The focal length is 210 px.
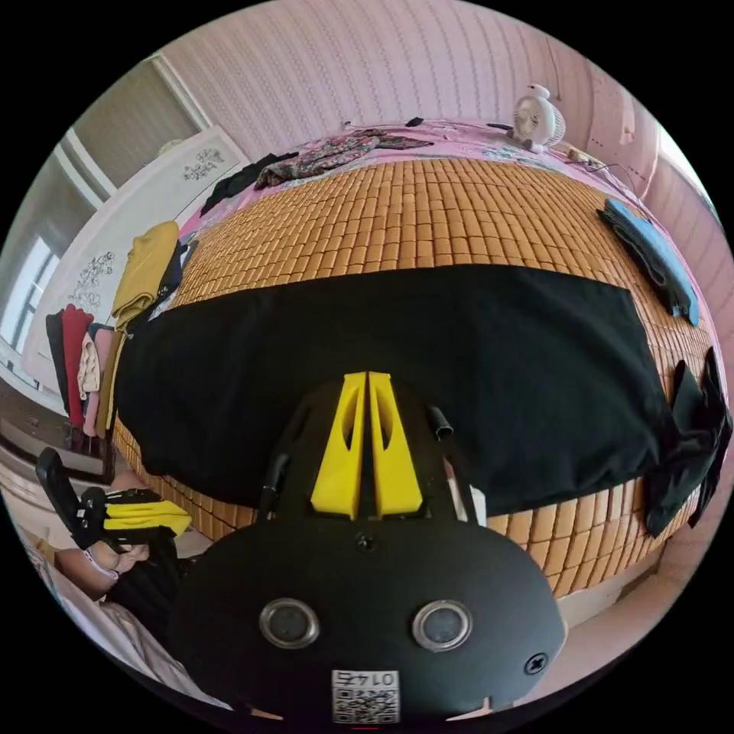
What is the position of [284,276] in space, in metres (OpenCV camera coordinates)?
(-0.125, -0.147, 0.288)

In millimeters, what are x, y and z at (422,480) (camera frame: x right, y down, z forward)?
(18, 34, 63)

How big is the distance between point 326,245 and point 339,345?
0.673ft

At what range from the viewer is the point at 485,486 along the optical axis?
0.129 meters

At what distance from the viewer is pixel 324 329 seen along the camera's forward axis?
206 millimetres

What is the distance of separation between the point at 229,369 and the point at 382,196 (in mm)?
388

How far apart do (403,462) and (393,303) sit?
0.526ft

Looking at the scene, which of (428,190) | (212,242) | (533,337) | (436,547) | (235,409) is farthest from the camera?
(212,242)

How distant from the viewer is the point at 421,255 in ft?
0.776

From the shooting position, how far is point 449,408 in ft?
0.505

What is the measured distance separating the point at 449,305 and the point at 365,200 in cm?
31.0

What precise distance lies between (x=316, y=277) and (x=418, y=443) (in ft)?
0.874

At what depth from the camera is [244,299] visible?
264 millimetres

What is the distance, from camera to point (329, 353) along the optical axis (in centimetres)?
19.5

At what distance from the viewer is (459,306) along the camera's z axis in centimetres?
17.9

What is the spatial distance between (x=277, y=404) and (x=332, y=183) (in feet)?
1.816

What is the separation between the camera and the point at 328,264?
0.273 metres

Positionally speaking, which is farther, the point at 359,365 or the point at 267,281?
the point at 267,281

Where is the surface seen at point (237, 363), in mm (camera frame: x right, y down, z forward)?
(-152, -13, 221)

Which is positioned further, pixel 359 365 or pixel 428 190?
pixel 428 190

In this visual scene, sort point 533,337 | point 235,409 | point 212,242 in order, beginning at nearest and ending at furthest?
1. point 533,337
2. point 235,409
3. point 212,242

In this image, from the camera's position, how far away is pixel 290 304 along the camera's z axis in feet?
0.760

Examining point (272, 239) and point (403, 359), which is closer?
point (403, 359)
